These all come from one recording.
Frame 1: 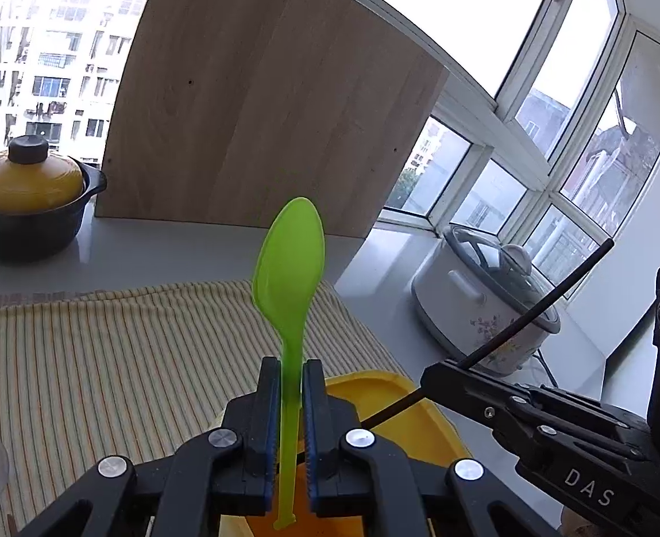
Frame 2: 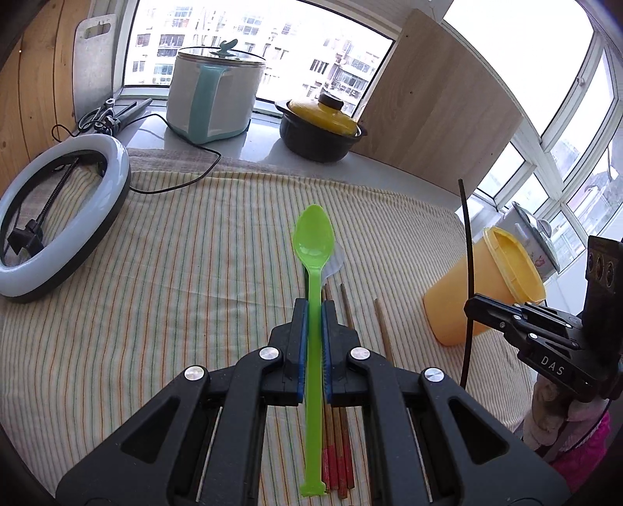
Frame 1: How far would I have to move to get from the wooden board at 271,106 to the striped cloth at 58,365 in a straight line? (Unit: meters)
Estimated: 0.426 metres.
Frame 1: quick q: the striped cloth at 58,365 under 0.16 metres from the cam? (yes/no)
no
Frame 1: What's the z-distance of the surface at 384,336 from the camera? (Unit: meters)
The depth is 0.515 metres.
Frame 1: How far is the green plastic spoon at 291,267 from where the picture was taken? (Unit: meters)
It's roughly 0.138 metres from the lens.
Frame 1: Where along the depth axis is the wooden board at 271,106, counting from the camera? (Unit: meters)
The wooden board at 271,106 sits about 0.471 metres away.
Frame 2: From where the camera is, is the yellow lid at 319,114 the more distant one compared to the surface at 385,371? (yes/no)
yes
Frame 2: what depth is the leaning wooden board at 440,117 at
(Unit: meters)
That's 0.500 metres.
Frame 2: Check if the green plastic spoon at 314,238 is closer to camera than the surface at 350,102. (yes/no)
yes
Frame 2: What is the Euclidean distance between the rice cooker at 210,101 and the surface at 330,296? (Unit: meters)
~0.304 metres
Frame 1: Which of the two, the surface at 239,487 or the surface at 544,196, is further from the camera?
The surface at 544,196.
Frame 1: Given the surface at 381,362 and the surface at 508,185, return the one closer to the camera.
Pretty sure it's the surface at 381,362.
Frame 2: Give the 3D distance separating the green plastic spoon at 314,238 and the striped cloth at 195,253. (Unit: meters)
approx 0.145 metres
